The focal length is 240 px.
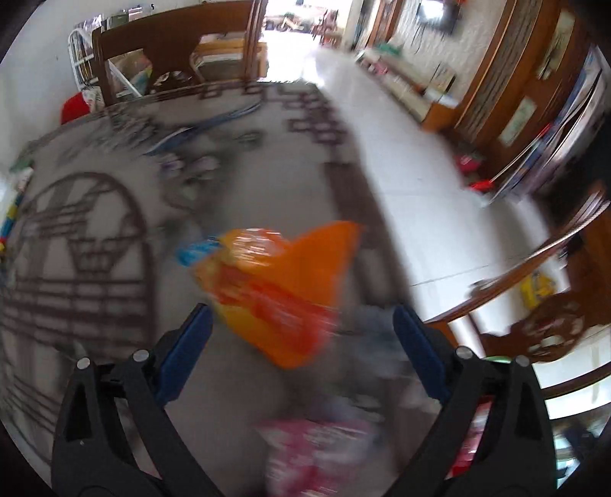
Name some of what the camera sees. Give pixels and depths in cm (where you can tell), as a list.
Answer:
- tabletop (96, 237)
- orange snack wrapper (283, 291): 12.6 cm

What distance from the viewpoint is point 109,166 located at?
242mm

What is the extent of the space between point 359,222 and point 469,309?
0.486 metres

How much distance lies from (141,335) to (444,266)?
1.380 meters

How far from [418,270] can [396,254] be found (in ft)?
3.402

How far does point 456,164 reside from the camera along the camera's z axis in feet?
5.615

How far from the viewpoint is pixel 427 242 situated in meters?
1.226

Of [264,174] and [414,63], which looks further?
[414,63]

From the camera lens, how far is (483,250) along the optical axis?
4.188 ft

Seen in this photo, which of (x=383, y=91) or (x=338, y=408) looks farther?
(x=383, y=91)

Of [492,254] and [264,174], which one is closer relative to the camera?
[264,174]

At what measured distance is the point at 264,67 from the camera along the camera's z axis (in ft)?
4.632

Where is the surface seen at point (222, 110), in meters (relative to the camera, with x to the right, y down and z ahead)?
(-0.134, -0.213, 0.330)

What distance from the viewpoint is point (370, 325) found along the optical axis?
0.189m

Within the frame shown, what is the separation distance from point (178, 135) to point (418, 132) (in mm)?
2268

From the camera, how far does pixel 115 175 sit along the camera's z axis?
23.5 cm

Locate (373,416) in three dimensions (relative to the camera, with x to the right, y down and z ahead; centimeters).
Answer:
(5.7, 14.5, 14.6)

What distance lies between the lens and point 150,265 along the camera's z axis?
0.186 meters
